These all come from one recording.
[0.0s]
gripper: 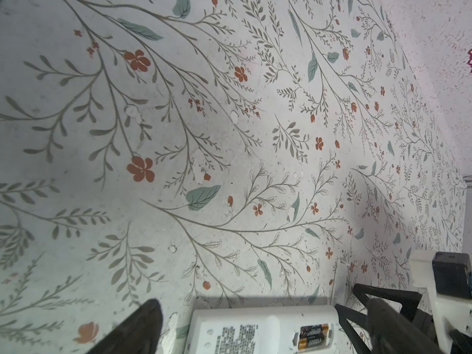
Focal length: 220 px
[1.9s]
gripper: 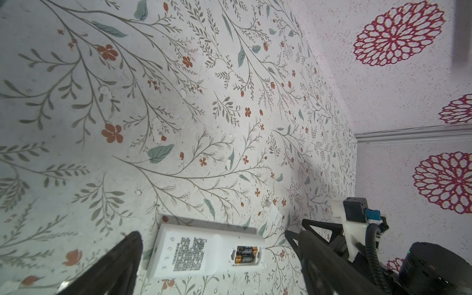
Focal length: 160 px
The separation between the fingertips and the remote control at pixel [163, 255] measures 11.3 centimeters.
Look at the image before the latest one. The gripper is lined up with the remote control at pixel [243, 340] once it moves 1.9 centimeters left and 10.7 centimeters down.
